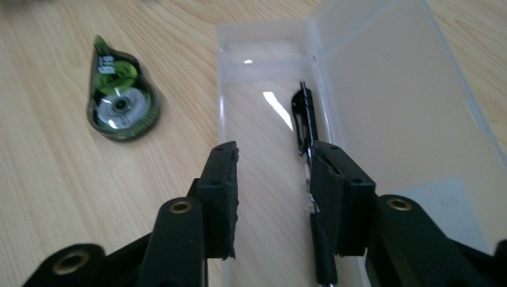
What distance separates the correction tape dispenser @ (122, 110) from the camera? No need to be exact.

I'd say 18 cm.

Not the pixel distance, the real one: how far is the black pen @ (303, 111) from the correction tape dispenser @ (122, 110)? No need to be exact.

Straight line: 13 cm.

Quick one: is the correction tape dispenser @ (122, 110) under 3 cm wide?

no

